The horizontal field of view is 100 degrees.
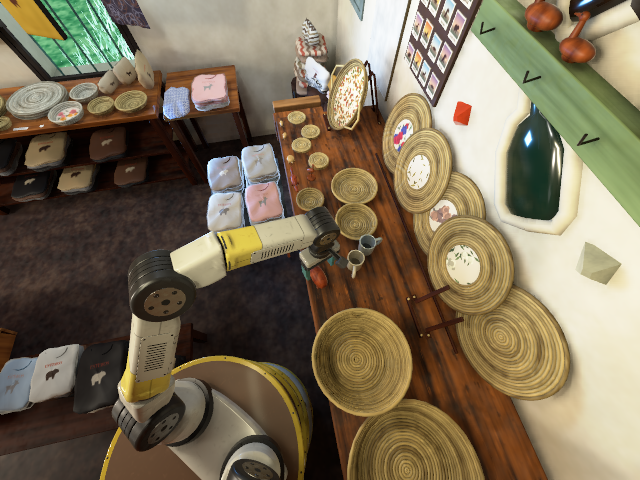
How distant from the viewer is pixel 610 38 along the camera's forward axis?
443 mm

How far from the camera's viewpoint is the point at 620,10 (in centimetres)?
41.6

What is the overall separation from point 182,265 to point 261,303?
146.8 centimetres

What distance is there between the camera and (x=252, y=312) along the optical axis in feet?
6.053

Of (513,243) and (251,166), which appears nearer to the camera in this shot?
(513,243)

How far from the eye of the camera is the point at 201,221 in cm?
217.4

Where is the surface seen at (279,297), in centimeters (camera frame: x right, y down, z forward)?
(-28.8, 40.8, 189.3)

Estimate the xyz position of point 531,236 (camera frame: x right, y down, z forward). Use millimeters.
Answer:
(523, -9, 659)

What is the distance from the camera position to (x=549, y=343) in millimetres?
641

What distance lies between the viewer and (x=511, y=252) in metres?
0.714

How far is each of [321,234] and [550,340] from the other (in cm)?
60.7

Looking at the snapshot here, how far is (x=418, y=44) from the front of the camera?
95.8 cm

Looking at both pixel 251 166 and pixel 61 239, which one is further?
pixel 61 239

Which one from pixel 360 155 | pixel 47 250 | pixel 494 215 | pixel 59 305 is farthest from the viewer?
pixel 47 250

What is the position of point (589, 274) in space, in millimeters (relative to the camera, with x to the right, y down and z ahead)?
(518, 66, 513)

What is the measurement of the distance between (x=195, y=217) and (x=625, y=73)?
2326 millimetres

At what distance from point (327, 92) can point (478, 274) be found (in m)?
1.452

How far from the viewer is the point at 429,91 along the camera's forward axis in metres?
0.937

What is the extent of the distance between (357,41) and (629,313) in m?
1.739

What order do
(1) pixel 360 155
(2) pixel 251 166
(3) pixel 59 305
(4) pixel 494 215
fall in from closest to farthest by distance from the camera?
1. (4) pixel 494 215
2. (1) pixel 360 155
3. (2) pixel 251 166
4. (3) pixel 59 305

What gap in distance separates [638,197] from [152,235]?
8.181ft

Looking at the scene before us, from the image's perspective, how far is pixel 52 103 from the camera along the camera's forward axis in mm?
1674

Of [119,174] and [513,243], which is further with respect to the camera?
[119,174]
